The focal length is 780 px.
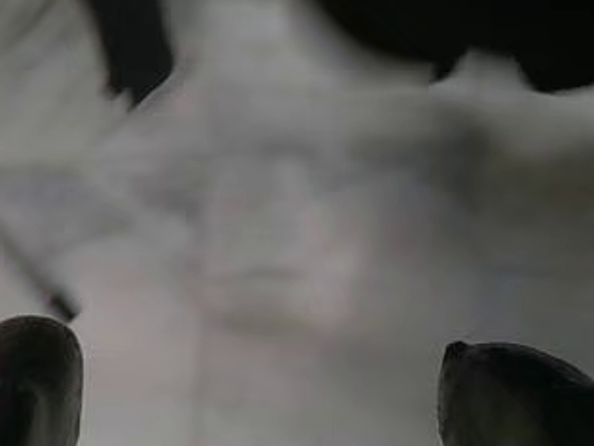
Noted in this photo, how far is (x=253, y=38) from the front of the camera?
0.94 metres

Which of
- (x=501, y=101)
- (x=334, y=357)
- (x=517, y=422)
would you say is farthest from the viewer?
(x=501, y=101)

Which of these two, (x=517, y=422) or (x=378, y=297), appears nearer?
(x=517, y=422)

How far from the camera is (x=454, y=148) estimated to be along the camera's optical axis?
882 mm

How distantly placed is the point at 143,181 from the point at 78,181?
3.02 inches

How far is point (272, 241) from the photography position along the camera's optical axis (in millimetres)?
829

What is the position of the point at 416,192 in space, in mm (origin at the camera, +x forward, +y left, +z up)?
(861, -126, 31)

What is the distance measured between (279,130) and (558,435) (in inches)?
32.22

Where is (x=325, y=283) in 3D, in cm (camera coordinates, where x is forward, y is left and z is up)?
(81.2, -2.8, -6.4)

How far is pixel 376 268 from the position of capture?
82.3cm

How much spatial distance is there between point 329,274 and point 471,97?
264 millimetres

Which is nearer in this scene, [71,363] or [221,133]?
[71,363]

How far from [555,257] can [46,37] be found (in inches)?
25.83

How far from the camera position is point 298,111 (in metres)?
0.89

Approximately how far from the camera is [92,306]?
80.1 cm

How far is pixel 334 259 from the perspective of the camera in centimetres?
82.4

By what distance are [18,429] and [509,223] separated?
83.4 cm

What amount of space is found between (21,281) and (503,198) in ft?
1.74

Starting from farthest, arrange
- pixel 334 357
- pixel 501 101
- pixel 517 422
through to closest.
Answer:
1. pixel 501 101
2. pixel 334 357
3. pixel 517 422

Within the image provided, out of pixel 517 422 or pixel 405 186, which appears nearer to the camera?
pixel 517 422

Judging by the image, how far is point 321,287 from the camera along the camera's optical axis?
810mm

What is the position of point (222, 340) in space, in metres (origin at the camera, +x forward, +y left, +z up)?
(0.780, 0.076, -0.121)

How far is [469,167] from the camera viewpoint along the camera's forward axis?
0.88 meters
